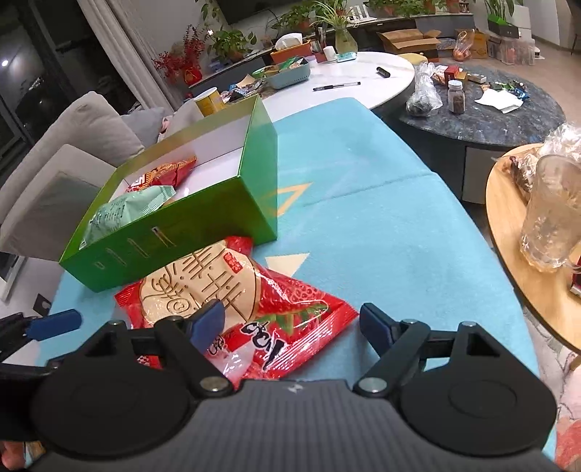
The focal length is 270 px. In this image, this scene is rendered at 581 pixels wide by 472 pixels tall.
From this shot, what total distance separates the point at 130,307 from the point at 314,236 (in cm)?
14.9

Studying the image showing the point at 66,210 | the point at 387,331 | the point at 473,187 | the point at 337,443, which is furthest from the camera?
the point at 473,187

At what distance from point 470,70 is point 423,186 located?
93.2 cm

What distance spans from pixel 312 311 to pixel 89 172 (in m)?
0.554

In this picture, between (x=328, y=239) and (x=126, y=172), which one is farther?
(x=126, y=172)

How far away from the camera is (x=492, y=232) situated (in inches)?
10.23

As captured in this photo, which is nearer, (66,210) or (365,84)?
(66,210)

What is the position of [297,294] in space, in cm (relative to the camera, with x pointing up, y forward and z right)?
(-2.8, 14.3, 0.2)

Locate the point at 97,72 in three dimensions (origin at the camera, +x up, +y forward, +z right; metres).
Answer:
(1.347, 1.405, -1.566)

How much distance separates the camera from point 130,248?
228 mm

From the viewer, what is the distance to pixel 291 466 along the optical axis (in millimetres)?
34

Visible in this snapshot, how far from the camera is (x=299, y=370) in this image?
15.1cm

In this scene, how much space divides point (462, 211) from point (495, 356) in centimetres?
15.0

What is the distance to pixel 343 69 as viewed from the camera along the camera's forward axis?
78.3cm

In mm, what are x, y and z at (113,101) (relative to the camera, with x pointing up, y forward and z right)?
(1141, 1623, -1468)

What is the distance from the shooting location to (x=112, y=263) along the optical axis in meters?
0.244

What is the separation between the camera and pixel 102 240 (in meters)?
0.217

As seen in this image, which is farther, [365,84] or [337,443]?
[365,84]

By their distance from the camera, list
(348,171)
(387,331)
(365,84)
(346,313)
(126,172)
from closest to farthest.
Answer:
(387,331)
(346,313)
(348,171)
(126,172)
(365,84)

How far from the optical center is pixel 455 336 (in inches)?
3.18

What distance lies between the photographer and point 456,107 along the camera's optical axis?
0.544m

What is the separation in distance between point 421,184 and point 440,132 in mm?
450

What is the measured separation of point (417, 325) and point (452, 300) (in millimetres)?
75
